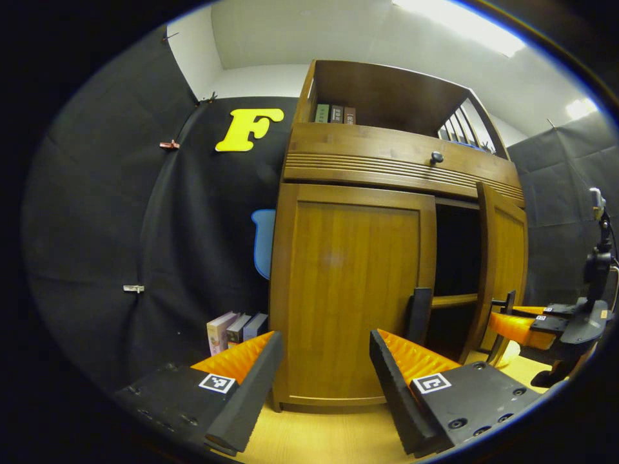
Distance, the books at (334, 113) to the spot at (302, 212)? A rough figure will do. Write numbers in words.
fifty-five centimetres

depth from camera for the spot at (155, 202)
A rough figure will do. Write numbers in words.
seventy-four centimetres

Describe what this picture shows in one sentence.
A fisheye view shows a gripper with orange finger pads in front of a brown wooden cabinet, with another robot gripper at the right by its partly open door and black fabric hung around the scene.

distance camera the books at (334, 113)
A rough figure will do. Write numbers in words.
sixty-three centimetres

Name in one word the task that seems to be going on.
Opening

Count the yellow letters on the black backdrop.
There is one yellow letter on the black backdrop.

